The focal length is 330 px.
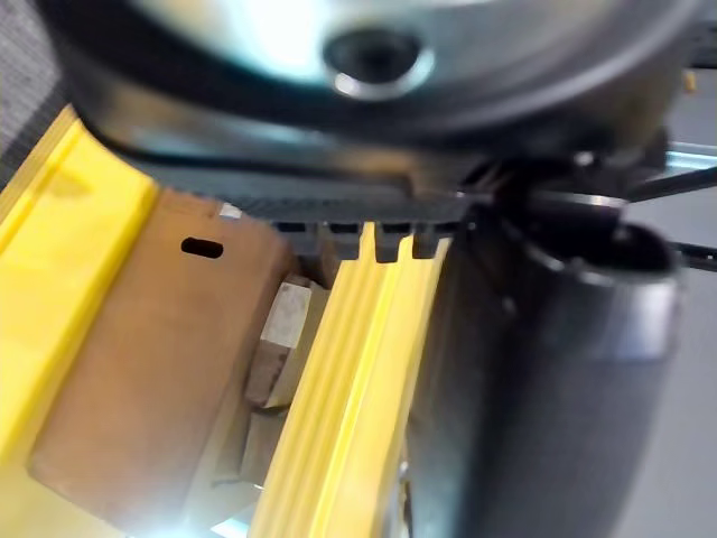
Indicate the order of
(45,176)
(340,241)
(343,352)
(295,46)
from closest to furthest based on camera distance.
(295,46) < (340,241) < (343,352) < (45,176)

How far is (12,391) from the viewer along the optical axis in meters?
0.493

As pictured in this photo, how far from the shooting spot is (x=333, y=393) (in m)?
0.264

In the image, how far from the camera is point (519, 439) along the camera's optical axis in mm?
49

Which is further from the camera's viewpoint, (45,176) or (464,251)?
(45,176)

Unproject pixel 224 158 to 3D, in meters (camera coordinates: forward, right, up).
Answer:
(0.054, -0.024, 0.021)

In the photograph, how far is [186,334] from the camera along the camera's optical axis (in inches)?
20.53

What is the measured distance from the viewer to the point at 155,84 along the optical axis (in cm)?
4.6

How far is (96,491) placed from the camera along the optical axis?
1.605 feet

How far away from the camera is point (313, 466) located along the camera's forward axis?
254 mm

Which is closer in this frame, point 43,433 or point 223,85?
point 223,85

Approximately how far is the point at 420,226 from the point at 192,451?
518 millimetres

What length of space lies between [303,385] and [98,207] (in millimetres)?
531

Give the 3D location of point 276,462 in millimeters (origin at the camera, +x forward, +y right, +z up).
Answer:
(259, -75, -136)

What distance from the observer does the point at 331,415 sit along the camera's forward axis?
26.0 cm

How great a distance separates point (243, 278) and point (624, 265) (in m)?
0.535

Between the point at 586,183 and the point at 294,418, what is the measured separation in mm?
263

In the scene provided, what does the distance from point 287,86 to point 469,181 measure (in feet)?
0.105

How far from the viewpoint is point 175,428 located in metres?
0.487

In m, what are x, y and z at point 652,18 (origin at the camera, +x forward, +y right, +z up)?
(0.040, 0.035, 0.033)

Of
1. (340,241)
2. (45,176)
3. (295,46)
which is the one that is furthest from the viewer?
(45,176)

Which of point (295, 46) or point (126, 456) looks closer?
point (295, 46)

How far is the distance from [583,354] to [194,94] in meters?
0.063
